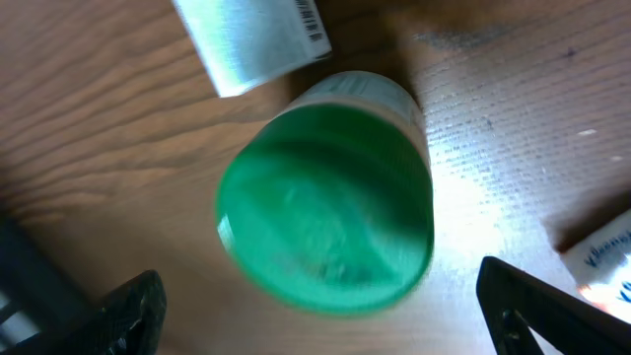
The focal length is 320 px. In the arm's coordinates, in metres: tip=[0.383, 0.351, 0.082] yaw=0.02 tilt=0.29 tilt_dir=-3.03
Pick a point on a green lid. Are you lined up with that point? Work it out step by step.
Green lid: at (325, 206)
Where the gripper would land: (318, 277)
Gap right in the picture ≈ 0.003 m
Gap up in the picture ≈ 0.028 m
Picture right, in the arm's axes = (cos(yaw), sin(yaw)) = (cos(0.02), sin(0.02)) = (1.000, 0.020)
Picture up, in the arm's axes = (-sin(yaw), cos(yaw)) = (-0.020, 1.000)
Move = gap right × picture right + gap up × picture up = 0.003 × (1.000, 0.020) + 0.028 × (-0.020, 1.000) = (0.002, 0.028) m
Target = tip + move = (0.383, 0.351) + (0.002, 0.028) = (0.385, 0.379) m
Length of the move = √(0.002² + 0.028²) = 0.028 m
Lined up (within 0.02 m)? 0.028 ≥ 0.02, so no
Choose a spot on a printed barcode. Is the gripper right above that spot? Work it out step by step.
Printed barcode: at (311, 19)
Where the gripper would land: (318, 277)
Gap right in the picture ≈ -0.022 m
Gap up in the picture ≈ 0.073 m
Picture right, in the arm's axes = (cos(yaw), sin(yaw)) = (cos(0.02), sin(0.02)) = (1.000, 0.020)
Picture up, in the arm's axes = (-sin(yaw), cos(yaw)) = (-0.020, 1.000)
Move = gap right × picture right + gap up × picture up = -0.022 × (1.000, 0.020) + 0.073 × (-0.020, 1.000) = (-0.023, 0.073) m
Target = tip + move = (0.383, 0.351) + (-0.023, 0.073) = (0.360, 0.424) m
Length of the move = √((-0.023)² + 0.073²) = 0.077 m
Lined up (within 0.02 m)? 0.077 ≥ 0.02, so no
